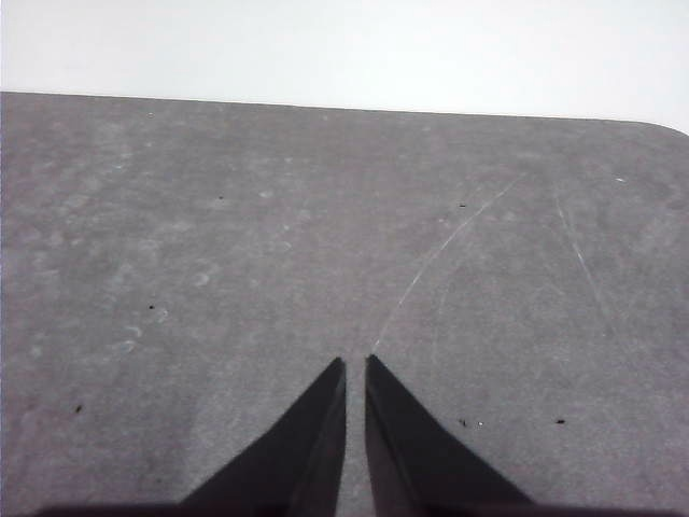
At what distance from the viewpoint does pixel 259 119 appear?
0.646 metres

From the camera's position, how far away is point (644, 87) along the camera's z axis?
0.703m

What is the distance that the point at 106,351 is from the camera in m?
0.284

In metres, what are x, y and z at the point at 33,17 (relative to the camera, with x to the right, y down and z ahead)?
(-0.414, -0.310, 0.626)

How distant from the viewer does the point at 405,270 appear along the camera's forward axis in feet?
1.224

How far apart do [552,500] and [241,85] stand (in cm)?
62.9

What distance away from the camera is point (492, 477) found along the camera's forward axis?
7.1 centimetres

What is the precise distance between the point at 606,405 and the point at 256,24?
23.48 inches

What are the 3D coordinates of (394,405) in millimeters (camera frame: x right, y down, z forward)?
(8, 29, 94)

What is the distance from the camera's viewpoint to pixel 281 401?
0.263 metres

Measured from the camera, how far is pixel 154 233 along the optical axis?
1.292ft

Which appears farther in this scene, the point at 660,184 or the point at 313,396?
the point at 660,184

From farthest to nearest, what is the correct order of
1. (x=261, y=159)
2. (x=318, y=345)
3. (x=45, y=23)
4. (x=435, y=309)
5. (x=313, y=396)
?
(x=45, y=23)
(x=261, y=159)
(x=435, y=309)
(x=318, y=345)
(x=313, y=396)

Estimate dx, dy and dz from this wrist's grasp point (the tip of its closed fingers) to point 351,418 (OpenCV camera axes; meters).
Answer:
(-0.002, 0.056, 0.135)

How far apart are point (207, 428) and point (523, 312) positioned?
0.723 feet

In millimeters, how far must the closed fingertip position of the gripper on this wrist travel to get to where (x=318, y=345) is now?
180

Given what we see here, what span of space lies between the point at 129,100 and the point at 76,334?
0.484 m

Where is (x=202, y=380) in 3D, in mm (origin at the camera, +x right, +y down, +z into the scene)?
(-84, 69, 271)

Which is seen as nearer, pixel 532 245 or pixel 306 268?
pixel 306 268

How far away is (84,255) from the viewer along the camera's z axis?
14.24 inches

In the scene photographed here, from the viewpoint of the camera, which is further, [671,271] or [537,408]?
[671,271]

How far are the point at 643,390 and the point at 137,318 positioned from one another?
1.024 feet

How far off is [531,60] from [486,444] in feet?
1.935

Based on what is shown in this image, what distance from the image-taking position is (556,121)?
72.5 centimetres

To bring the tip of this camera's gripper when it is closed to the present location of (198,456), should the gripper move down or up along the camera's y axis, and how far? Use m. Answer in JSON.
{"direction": "down", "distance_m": 0.066}

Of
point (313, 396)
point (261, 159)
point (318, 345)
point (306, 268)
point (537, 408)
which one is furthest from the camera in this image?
point (261, 159)

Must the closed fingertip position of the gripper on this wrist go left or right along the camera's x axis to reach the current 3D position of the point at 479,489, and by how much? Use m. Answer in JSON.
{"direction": "right", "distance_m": 0.017}
